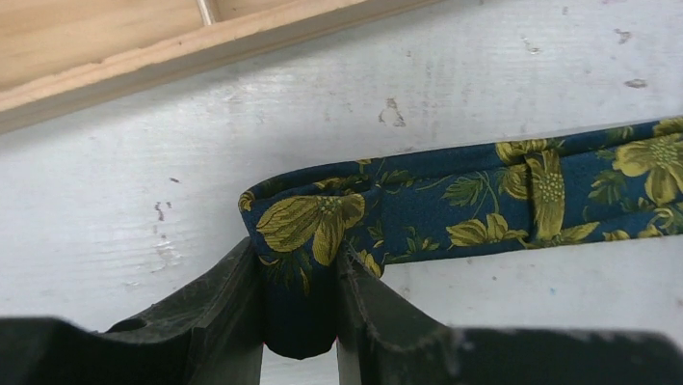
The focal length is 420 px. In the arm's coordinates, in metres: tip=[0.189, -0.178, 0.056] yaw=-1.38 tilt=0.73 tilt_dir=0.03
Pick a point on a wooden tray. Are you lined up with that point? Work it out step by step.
Wooden tray: pixel (38, 40)
Spot straight below the gripper: (298, 247)
Gap right in the image ≈ -0.102 m
Gap up in the image ≈ 0.078 m
Image right, in the arm's axes = (cos(yaw), sin(yaw)) = (cos(-1.38), sin(-1.38)) = (0.190, -0.982)
Image up, in the arm's axes = (-sin(yaw), cos(yaw)) = (0.982, 0.190)
Move = gap right × image right + gap up × image up = -0.102 × (0.190, -0.982) + 0.078 × (0.982, 0.190) = (0.057, 0.115) m
Target = tip + move = (0.189, -0.178) + (0.057, 0.115) = (0.246, -0.063) m
Distance to move = √(0.057² + 0.115²) = 0.128 m
Lined up (within 0.02 m)? 0.128 ≥ 0.02, so no
